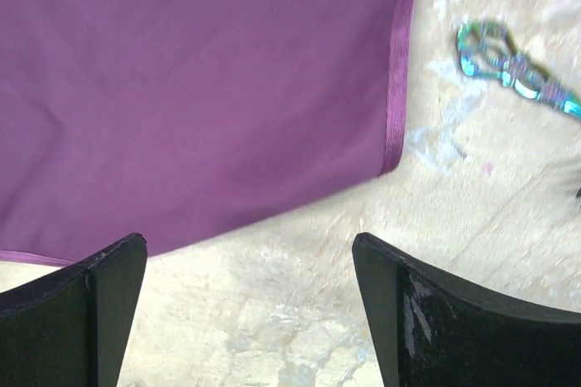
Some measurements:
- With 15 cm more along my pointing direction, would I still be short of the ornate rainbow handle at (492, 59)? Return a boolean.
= false
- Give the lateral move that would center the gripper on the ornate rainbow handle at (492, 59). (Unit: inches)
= right 4.8
